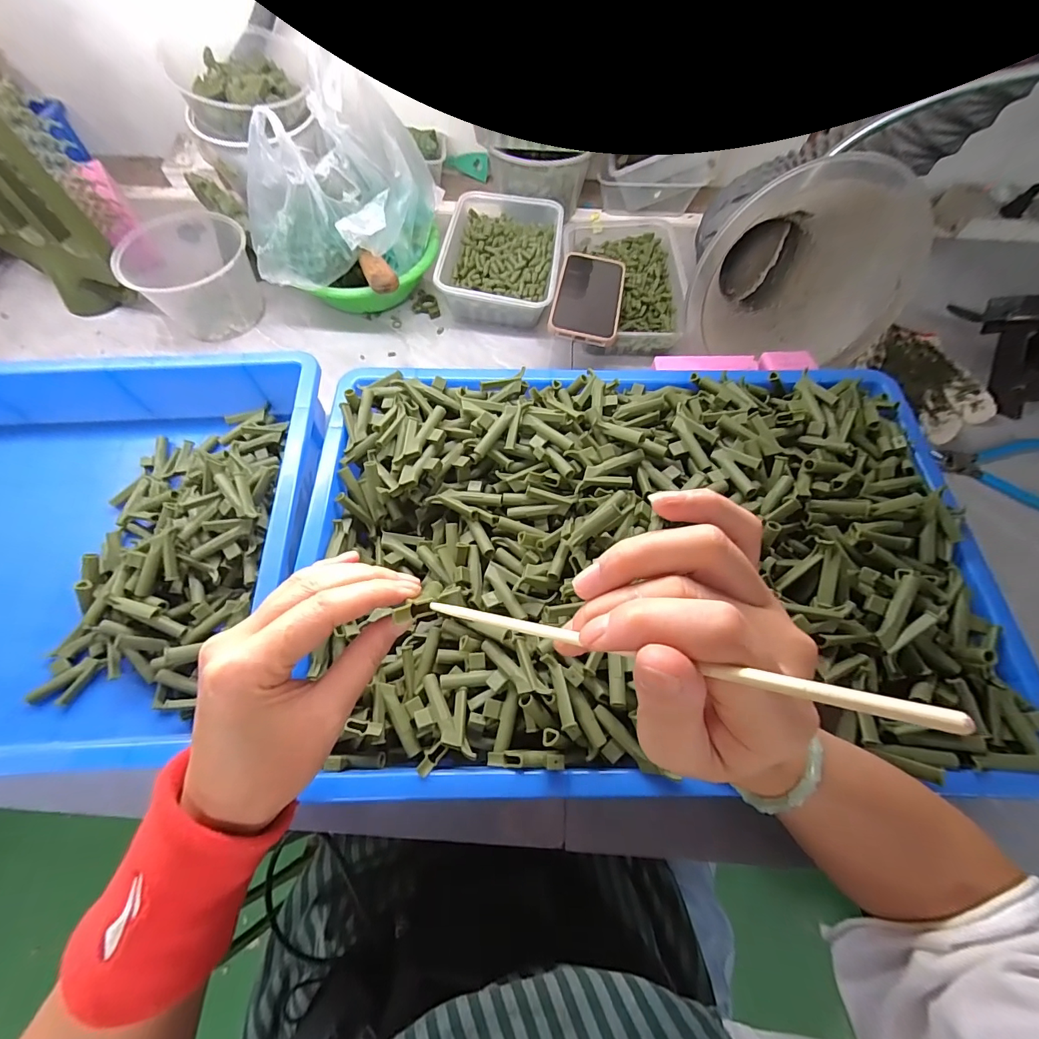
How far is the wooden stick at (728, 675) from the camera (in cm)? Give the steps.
Edges: (430, 606), (974, 726)
Actual size: about 19.9 cm
Apparent size = sqrt((974 - 430)^2 + (726 - 606)^2) = 557 px
Focal length: about 440 px
Depth = focal length * actual size / apparent size = 440 * 19.9 / 557 = 15.7 cm
